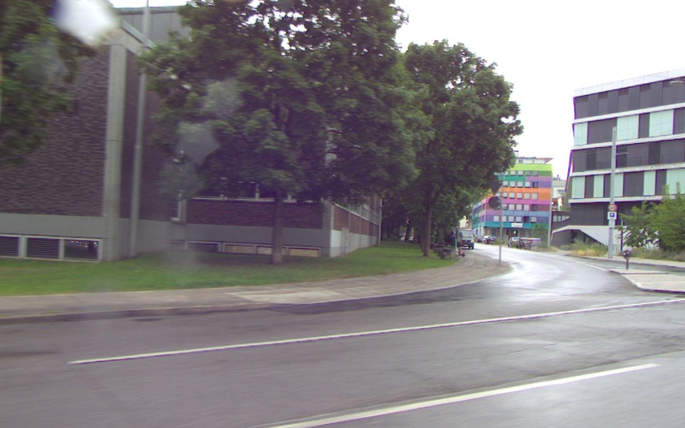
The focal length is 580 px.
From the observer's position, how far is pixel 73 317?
9.73 meters

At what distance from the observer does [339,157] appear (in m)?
22.9

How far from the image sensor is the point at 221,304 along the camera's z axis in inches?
465

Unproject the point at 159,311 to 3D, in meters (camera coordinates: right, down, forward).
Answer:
(-3.50, 1.80, 10.81)

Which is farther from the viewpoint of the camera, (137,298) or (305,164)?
(305,164)

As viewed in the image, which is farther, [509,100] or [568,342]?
[509,100]

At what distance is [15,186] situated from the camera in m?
20.9

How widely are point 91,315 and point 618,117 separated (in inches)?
3327

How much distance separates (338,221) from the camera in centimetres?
3061

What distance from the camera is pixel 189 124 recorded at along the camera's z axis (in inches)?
658

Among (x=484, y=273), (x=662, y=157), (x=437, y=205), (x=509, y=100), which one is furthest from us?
(x=662, y=157)

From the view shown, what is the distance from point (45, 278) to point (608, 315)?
12176 mm

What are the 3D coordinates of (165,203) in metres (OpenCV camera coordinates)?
(-7.98, -0.46, 25.51)

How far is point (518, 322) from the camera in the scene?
10.6m

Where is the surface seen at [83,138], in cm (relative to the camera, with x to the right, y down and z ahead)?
(-959, -272, 2075)

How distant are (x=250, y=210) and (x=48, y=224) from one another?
9.28 metres

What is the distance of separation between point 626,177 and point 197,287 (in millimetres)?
78180

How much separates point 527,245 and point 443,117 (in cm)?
4659

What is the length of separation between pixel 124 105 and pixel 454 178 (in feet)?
65.3

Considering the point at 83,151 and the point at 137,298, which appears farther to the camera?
the point at 83,151

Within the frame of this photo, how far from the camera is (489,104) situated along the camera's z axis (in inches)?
1133

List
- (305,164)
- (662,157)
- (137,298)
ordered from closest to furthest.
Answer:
1. (137,298)
2. (305,164)
3. (662,157)

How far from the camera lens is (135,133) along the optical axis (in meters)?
21.3
